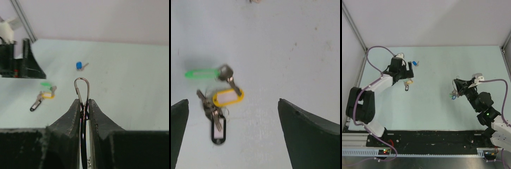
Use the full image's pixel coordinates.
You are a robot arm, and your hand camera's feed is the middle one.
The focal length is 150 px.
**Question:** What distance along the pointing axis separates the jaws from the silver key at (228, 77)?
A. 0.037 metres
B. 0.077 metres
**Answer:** B

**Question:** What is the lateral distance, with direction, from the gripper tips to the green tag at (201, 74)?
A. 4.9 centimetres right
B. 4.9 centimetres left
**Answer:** B

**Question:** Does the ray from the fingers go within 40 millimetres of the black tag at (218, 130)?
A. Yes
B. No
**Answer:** B

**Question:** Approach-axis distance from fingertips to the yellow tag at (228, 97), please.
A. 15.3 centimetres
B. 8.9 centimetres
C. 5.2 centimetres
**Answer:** C

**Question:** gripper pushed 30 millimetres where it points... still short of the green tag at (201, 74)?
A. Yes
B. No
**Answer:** A

